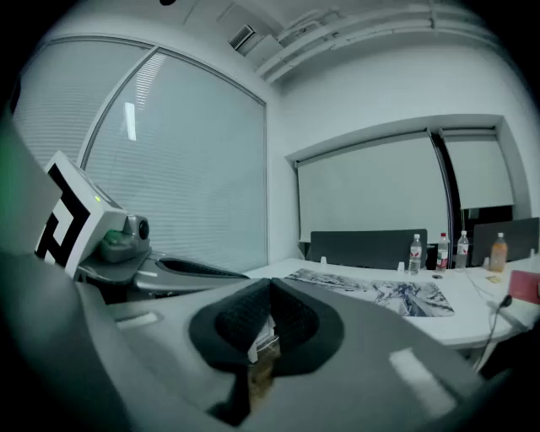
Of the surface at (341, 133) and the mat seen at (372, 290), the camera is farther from the surface at (341, 133).
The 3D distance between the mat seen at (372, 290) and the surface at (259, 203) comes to 91.1 cm.
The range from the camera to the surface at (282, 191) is 119.1 cm.
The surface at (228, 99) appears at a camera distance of 83.2 cm.
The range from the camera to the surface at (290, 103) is 126.6 cm.
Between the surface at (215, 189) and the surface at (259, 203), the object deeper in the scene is the surface at (259, 203).
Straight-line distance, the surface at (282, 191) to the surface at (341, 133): 73.7 cm.
